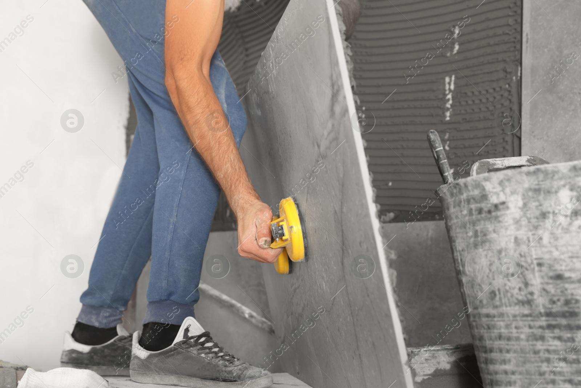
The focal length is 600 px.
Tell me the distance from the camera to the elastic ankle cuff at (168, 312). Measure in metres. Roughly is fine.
1.2
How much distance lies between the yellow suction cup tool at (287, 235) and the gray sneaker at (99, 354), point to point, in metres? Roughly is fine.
0.6
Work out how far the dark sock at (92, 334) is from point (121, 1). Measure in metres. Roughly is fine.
0.8
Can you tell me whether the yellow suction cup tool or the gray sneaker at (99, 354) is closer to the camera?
yellow suction cup tool
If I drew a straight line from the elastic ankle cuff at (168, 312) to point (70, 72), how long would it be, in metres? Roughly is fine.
1.0
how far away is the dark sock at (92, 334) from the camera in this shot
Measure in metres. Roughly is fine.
1.4
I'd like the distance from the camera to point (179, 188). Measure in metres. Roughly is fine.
1.3
